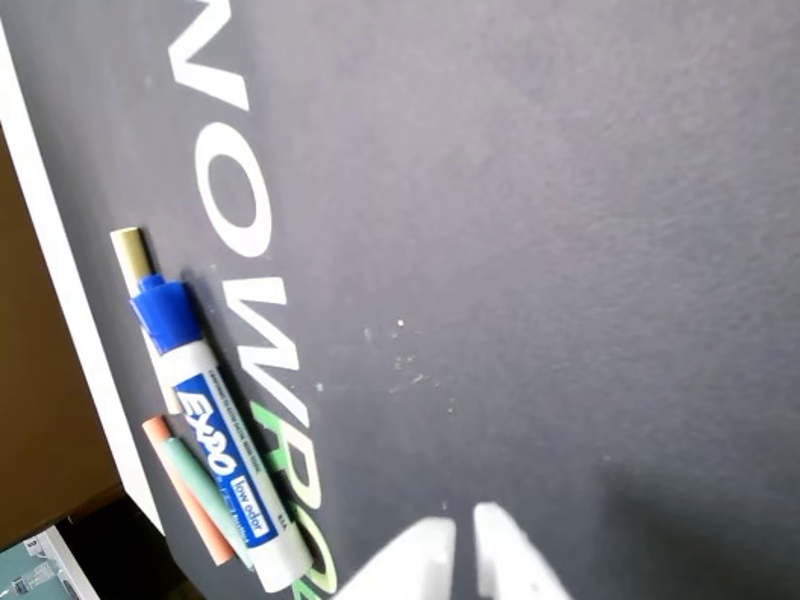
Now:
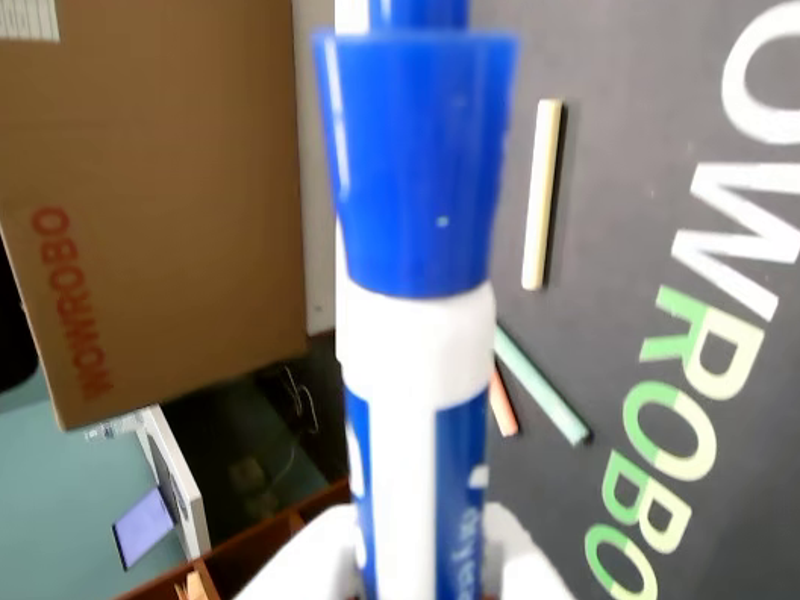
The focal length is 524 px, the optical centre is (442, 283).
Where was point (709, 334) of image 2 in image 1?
[289, 445]
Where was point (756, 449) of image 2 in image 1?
[351, 556]
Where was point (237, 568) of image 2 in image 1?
out of view
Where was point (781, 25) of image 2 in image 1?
[210, 147]
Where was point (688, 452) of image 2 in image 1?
[322, 566]
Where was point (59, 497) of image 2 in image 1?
out of view
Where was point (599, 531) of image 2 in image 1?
out of view
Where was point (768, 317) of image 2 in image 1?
[307, 425]
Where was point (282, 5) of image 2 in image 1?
out of view
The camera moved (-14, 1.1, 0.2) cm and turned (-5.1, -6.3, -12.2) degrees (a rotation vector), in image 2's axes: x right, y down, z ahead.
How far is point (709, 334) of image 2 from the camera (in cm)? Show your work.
Match in image 1: (289, 445)
Lens distortion: small
With the camera's turn undone = (289, 445) rotated by (5.1, 6.3, 12.2) degrees = (328, 364)
Parallax in x = 328 - 709 = -381 px
Pixels from centre = 328 - 442 = -114 px
Depth = (focal length * move right - pixels from centre * move ahead) / parallax = (524 * (-14) - (-114) * 0.2) / (-381) = (-7336 - (-22.8)) / (-381) = -7313.2 / (-381) = 19.2 cm
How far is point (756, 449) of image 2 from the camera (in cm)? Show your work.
Match in image 1: (351, 556)
Lens distortion: small
With the camera's turn undone = (351, 556) rotated by (5.1, 6.3, 12.2) degrees = (364, 478)
Parallax in x = 364 - 756 = -392 px
Pixels from centre = 364 - 442 = -78 px
Depth = (focal length * move right - pixels from centre * move ahead) / parallax = (524 * (-14) - (-78) * 0.2) / (-392) = (-7336 - (-15.6)) / (-392) = -7320.4 / (-392) = 18.7 cm
